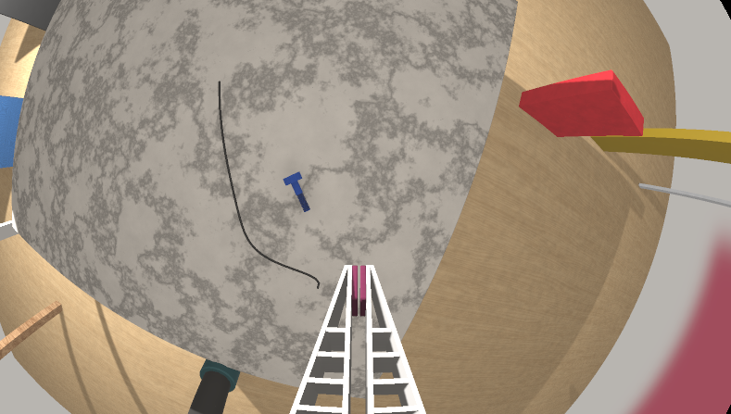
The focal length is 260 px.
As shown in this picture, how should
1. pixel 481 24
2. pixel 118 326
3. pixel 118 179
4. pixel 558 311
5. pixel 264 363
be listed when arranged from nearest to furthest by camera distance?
pixel 118 179, pixel 481 24, pixel 264 363, pixel 118 326, pixel 558 311

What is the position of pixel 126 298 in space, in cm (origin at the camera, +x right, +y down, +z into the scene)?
(-53.5, 20.4, 38.7)

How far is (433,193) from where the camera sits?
17.76 inches

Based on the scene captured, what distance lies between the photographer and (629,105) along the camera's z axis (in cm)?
68.8

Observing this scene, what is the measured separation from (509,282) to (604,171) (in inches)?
51.35

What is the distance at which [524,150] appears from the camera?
1.348 metres

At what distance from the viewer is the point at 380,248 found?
0.453 m

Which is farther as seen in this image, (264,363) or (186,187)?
(264,363)

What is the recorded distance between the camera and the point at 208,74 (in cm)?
35.4

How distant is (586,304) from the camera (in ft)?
5.739

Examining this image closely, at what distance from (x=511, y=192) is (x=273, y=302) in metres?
1.417

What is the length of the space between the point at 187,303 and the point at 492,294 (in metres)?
1.627

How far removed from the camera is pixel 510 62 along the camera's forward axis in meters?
1.244

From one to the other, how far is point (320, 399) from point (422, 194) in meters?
1.711

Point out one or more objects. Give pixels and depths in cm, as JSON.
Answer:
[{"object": "bolt", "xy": [297, 189], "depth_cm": 39.5}]

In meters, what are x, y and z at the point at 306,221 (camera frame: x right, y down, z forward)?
(-0.098, 0.024, 0.425)

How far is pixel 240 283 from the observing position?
0.424 m

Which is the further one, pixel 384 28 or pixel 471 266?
pixel 471 266
